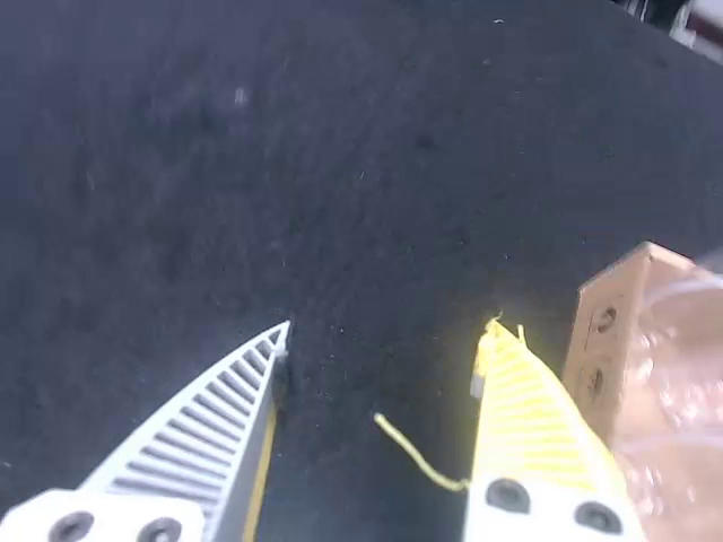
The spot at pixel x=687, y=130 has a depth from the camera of 33.5 centimeters.
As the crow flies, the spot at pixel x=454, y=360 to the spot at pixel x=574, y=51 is 23.7 centimeters.
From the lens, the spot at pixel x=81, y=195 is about 25.1 centimeters away.
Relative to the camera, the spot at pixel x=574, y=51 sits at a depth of 34.7 centimeters.
